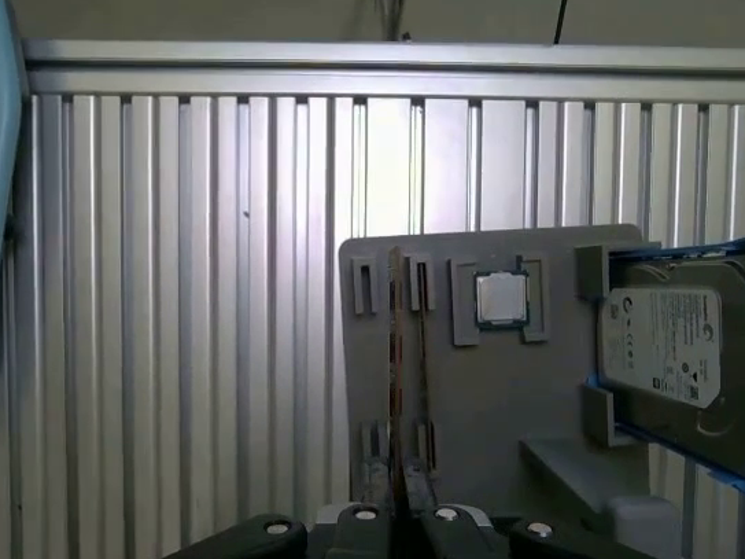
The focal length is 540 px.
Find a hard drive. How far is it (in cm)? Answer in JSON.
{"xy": [693, 331], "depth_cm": 26.6}
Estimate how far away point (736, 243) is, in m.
0.237
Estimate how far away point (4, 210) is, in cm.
33.2
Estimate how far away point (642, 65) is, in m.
0.364
